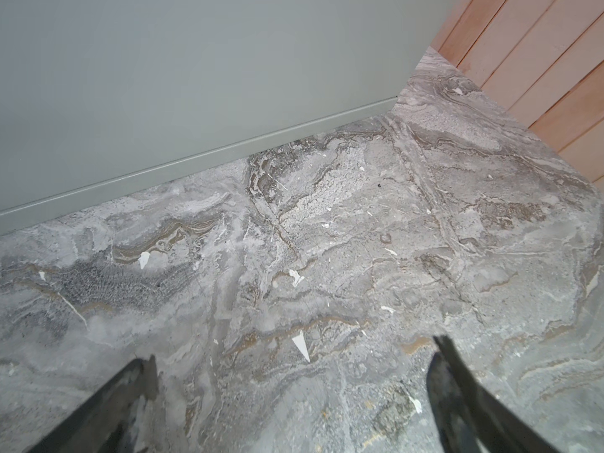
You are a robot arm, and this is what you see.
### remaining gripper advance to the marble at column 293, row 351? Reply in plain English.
I'd say 7.9 centimetres.

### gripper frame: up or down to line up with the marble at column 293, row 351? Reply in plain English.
It's down in the gripper's frame.

